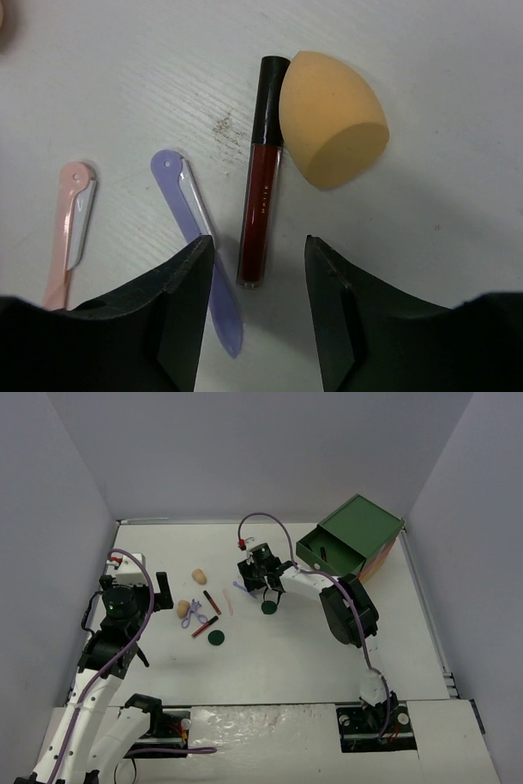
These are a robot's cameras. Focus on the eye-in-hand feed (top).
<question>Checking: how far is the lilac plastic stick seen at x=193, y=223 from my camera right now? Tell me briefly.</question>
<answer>Roughly 16.3cm from the viewpoint.</answer>
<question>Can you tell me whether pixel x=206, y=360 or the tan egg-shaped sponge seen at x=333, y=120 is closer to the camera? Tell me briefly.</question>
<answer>Looks like the tan egg-shaped sponge seen at x=333, y=120.</answer>
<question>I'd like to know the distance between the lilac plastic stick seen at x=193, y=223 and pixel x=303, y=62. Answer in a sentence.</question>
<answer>I get 8.8cm.</answer>
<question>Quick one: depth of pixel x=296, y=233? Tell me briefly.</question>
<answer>About 16.0cm from the camera.</answer>
